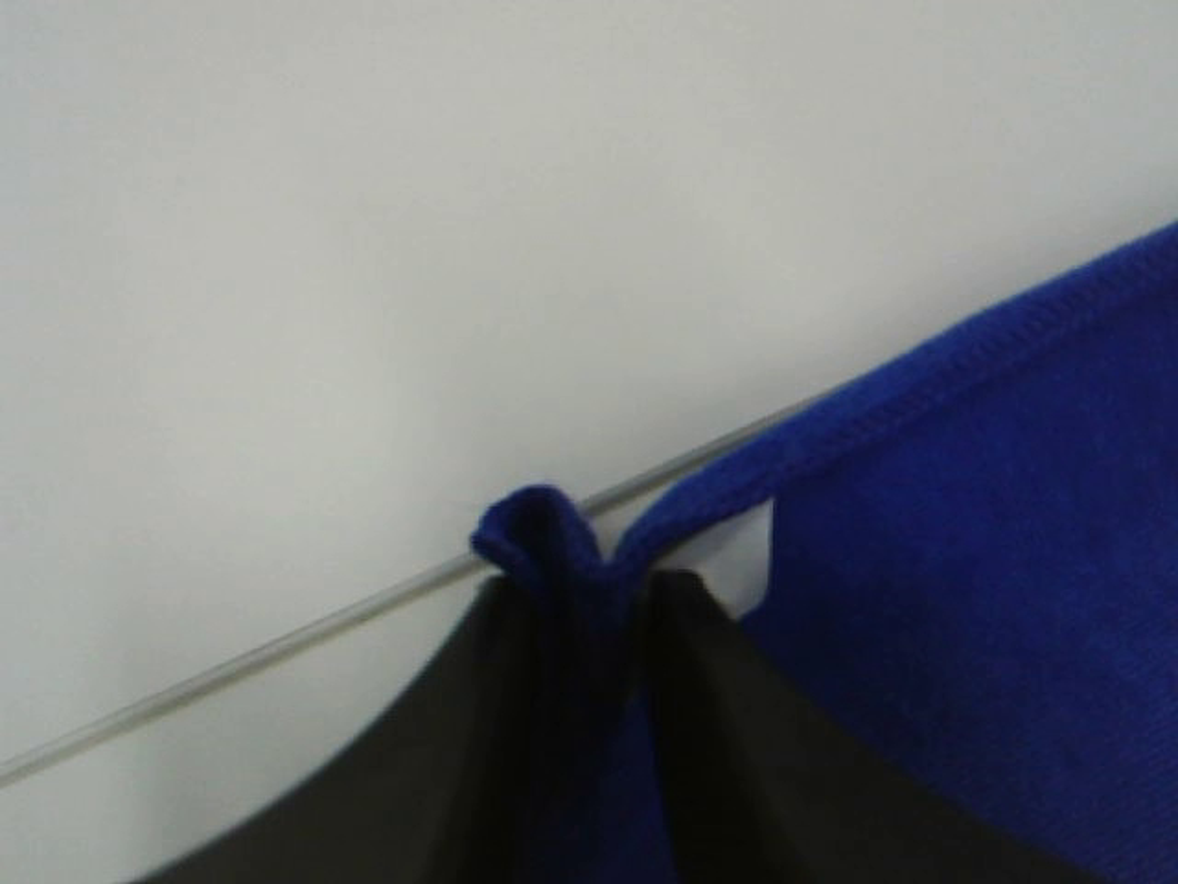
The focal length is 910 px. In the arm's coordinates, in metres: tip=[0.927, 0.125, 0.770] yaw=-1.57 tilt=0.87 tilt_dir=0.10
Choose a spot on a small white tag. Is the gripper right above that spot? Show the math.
Small white tag: pixel (737, 562)
Where the gripper would land: (609, 703)
Gap right in the picture: about 0.023 m
Gap up in the picture: about 0.018 m
Picture right, in the arm's axes = (cos(yaw), sin(yaw)) = (cos(-1.57), sin(-1.57)) = (0.001, -1.000)
Picture up, in the arm's axes = (-sin(yaw), cos(yaw)) = (1.000, 0.001)
Move = gap right * picture right + gap up * picture up = 0.023 * (0.001, -1.000) + 0.018 * (1.000, 0.001) = (0.018, -0.023) m
Target = tip + move = (0.927, 0.125) + (0.018, -0.023) = (0.945, 0.102) m
Length of the move = sqrt(0.018^2 + (-0.023)^2) = 0.029 m
Lined up (within 0.02 m)? 0.029 >= 0.02, so no
